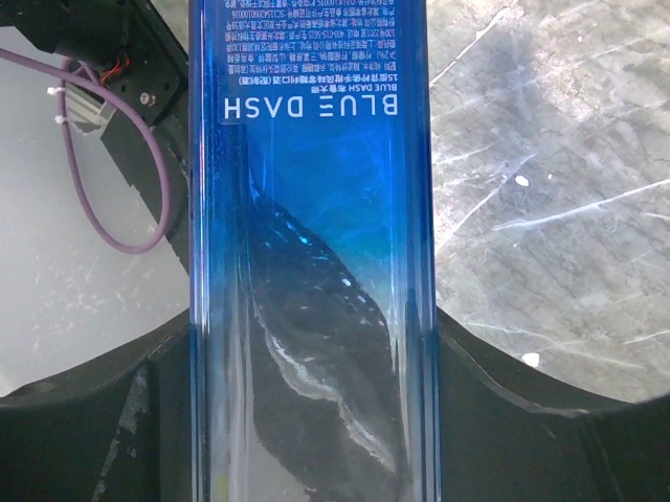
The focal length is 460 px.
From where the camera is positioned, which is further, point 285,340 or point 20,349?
point 20,349

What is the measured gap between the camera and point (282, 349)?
0.345 ft

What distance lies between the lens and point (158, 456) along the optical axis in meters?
0.092

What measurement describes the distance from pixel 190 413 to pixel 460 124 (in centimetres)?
23.8

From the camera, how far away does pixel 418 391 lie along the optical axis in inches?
4.15

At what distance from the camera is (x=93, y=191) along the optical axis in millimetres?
456

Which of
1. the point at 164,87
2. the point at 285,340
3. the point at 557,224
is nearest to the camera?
the point at 285,340

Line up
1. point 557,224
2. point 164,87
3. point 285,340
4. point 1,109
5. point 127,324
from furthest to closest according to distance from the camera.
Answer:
point 1,109 > point 127,324 > point 164,87 > point 557,224 > point 285,340

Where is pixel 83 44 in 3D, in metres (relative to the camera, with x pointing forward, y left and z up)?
(0.371, 0.208, 0.170)

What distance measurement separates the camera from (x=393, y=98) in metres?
0.108

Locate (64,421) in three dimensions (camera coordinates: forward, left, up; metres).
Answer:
(0.061, 0.037, -0.023)

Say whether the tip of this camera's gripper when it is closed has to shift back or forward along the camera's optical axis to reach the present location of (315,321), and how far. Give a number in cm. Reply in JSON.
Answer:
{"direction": "back", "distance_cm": 4.4}

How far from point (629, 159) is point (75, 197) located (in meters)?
0.486

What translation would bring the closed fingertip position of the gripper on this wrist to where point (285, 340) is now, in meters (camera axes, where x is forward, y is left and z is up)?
(-0.044, 0.006, -0.003)

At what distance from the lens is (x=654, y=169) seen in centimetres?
23.5

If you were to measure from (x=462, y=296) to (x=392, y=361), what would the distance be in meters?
0.195

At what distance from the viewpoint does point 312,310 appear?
106 millimetres

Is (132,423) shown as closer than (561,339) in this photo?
Yes

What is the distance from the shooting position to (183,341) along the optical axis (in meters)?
0.105

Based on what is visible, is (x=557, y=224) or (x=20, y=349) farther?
(x=20, y=349)

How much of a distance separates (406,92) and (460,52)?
0.656 ft

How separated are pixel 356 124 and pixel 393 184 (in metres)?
0.017

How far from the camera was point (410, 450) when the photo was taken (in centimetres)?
10.4

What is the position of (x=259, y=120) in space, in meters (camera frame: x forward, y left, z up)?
(0.107, 0.018, 0.031)

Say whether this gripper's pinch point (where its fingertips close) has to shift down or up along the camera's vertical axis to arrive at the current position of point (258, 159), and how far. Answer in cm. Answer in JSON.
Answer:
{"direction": "up", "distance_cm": 3.9}

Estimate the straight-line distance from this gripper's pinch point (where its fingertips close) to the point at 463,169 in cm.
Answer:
17.2

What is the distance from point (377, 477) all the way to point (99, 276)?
1.429 feet
